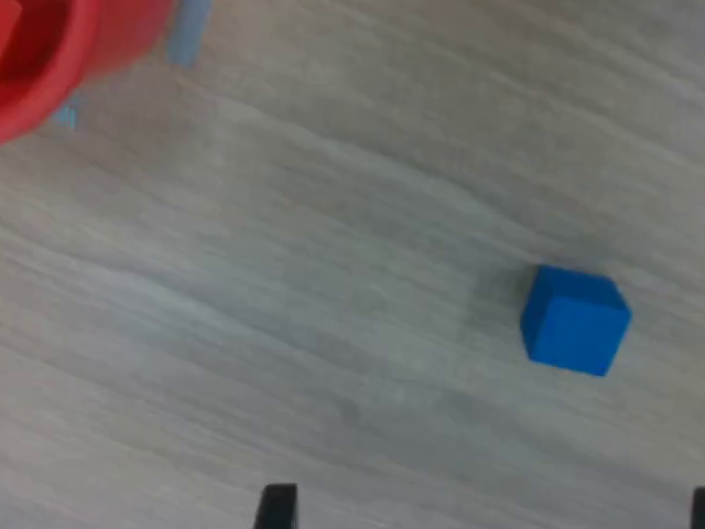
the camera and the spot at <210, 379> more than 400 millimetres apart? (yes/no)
No.
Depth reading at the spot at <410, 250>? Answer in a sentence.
Relative to the camera, the spot at <410, 250> sits at a depth of 240 millimetres.
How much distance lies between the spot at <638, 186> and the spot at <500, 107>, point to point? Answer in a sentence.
A string stretched from the spot at <638, 186> to the spot at <500, 107> would measure 52 millimetres.
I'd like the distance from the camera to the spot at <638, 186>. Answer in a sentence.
The spot at <638, 186> has a depth from the camera of 222 millimetres.
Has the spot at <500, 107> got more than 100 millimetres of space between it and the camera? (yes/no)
Yes.
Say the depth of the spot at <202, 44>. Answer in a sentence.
The spot at <202, 44> has a depth from the camera of 220 millimetres.
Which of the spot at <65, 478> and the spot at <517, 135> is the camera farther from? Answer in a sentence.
Seen from the camera, of the spot at <65, 478> and the spot at <517, 135> the further one is the spot at <65, 478>.
